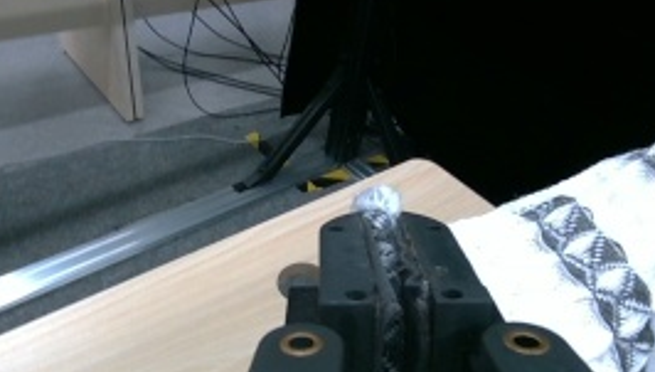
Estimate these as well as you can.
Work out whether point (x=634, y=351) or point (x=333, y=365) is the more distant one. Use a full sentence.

Between point (x=634, y=351) and point (x=333, y=365), the object deeper in the scene is point (x=634, y=351).

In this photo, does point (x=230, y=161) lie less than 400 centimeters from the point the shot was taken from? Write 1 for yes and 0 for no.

1

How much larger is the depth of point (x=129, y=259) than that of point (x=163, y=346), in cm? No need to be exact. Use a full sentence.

The depth of point (x=129, y=259) exceeds that of point (x=163, y=346) by 85 centimeters.

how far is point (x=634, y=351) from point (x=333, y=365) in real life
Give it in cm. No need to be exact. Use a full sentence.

From point (x=333, y=365) to point (x=634, y=351) it is 10 centimeters.

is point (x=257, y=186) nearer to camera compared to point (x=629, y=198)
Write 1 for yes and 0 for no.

0

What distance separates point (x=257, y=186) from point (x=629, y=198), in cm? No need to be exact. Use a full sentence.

Between point (x=257, y=186) and point (x=629, y=198), the distance is 140 centimeters.

